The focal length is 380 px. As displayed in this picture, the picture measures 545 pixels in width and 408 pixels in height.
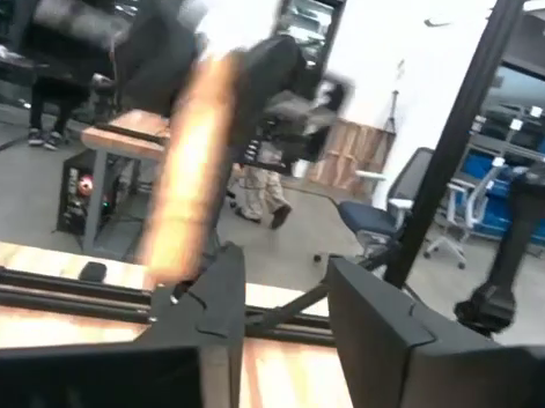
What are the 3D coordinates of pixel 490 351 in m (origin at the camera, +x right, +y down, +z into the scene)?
(0.028, 0.019, 0.048)

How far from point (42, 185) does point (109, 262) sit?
265.6 centimetres

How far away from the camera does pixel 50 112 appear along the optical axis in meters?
3.733

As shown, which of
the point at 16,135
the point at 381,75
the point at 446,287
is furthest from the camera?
the point at 381,75

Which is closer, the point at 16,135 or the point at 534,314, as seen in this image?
the point at 534,314

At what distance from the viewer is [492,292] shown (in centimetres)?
76.6

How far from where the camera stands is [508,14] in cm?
56.6

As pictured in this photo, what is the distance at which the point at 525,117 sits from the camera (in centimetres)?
447.0

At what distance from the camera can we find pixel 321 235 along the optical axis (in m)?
3.630

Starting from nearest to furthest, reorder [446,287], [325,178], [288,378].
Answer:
[288,378] < [446,287] < [325,178]

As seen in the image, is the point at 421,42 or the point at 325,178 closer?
the point at 421,42

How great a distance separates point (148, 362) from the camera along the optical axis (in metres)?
0.037

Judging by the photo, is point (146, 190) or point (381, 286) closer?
point (381, 286)

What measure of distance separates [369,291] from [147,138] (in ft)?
6.351

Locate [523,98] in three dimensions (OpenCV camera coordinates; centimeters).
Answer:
(313.7, -131.6, 472.4)

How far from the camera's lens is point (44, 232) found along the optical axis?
7.598 ft

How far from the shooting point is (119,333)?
0.597 meters

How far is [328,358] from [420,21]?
14.739 feet

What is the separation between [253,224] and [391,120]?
226.4 cm

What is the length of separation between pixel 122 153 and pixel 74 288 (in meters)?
1.208

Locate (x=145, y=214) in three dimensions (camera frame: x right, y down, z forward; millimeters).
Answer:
(-859, 71, 2510)

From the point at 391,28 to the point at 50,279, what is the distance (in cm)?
453.4

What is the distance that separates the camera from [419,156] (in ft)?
9.064
